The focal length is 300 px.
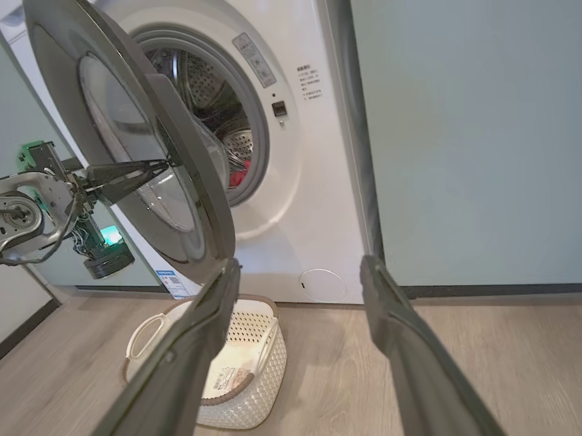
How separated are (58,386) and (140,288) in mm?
327

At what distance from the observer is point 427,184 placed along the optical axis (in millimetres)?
484

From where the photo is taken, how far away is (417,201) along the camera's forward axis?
0.507 m

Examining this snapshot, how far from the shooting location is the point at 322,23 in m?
0.392

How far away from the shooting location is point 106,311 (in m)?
1.004

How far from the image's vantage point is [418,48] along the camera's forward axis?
38.2 centimetres

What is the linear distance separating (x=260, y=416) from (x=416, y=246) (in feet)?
1.349

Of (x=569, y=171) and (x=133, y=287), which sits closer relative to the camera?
(x=569, y=171)

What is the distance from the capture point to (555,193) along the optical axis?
0.439 meters

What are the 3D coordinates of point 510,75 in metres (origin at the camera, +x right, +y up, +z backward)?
(0.289, 0.188, -0.372)

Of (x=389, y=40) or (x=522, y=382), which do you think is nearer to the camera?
(x=389, y=40)

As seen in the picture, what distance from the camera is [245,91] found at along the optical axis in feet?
1.593

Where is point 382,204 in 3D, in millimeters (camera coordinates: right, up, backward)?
(164, 24, -525)

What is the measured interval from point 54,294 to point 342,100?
1278 millimetres

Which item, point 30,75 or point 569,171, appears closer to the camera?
point 569,171

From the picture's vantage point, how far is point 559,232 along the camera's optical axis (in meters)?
0.472

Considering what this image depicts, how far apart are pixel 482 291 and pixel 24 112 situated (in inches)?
41.20
